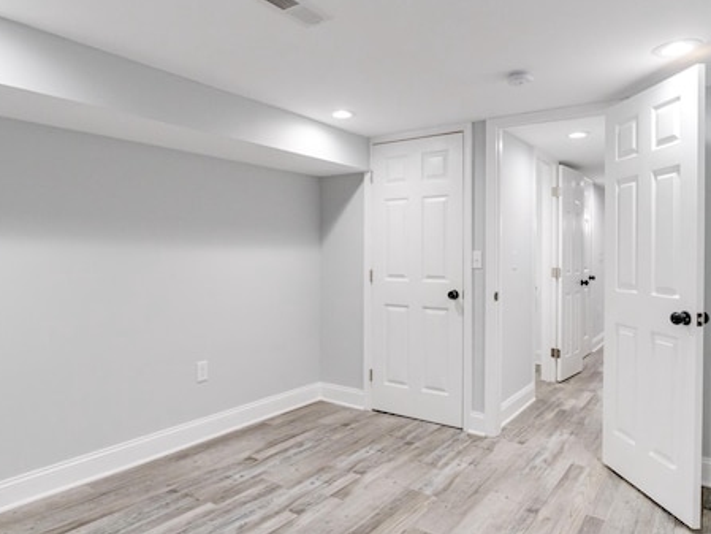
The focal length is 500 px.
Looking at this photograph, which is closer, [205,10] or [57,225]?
[205,10]

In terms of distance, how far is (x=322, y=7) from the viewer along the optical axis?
1944mm

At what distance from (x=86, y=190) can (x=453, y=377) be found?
2.68 metres

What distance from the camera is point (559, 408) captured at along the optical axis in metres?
4.08

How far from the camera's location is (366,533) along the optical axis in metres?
2.30

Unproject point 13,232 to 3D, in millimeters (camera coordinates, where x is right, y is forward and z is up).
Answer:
(-1715, 2617, 175)

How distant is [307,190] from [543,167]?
227cm

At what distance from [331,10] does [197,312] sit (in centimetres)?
223

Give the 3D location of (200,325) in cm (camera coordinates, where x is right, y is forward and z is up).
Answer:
(-106, 349, -40)

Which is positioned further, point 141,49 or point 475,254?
point 475,254

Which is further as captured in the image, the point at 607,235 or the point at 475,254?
the point at 475,254

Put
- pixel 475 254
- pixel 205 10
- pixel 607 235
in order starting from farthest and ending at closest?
pixel 475 254
pixel 607 235
pixel 205 10

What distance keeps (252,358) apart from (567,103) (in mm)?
2817

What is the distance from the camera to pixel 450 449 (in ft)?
10.7

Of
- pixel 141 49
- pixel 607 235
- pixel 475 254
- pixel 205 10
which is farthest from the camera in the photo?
pixel 475 254

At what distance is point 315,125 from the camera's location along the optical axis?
3.54m

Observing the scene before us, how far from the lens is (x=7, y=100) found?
2.30 meters

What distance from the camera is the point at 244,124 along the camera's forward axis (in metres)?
3.04

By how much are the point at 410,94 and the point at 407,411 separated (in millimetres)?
2361

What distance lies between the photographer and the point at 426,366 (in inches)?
150

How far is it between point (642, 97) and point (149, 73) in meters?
2.52

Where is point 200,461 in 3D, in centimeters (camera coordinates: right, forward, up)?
(-95, 313, -120)

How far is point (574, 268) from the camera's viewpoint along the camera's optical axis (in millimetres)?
5172
